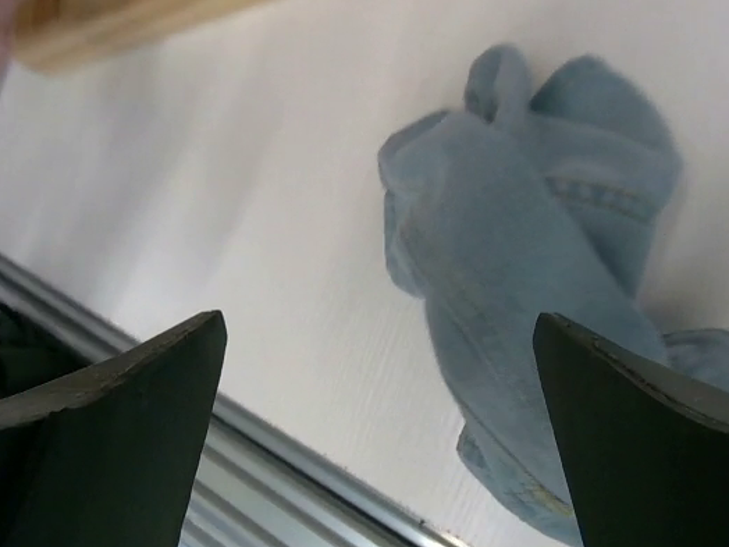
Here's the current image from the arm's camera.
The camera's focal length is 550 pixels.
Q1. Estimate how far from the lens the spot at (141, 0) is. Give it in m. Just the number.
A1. 0.489

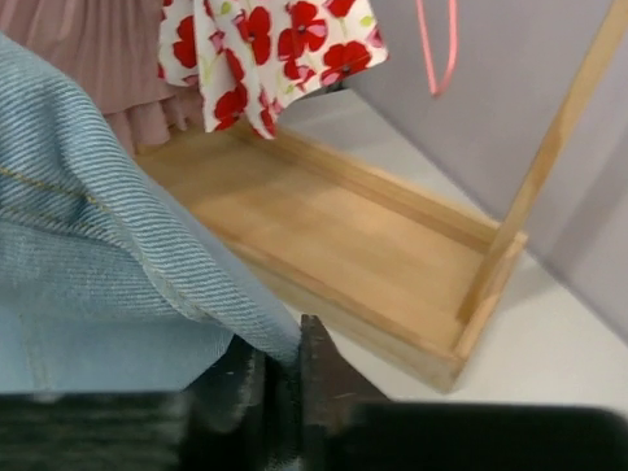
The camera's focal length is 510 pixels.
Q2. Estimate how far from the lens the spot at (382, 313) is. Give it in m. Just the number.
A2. 0.595

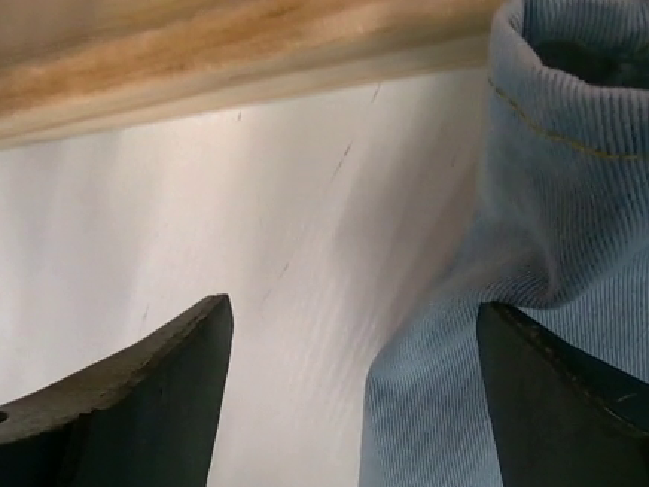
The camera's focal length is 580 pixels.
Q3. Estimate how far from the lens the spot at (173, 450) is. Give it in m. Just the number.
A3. 0.105

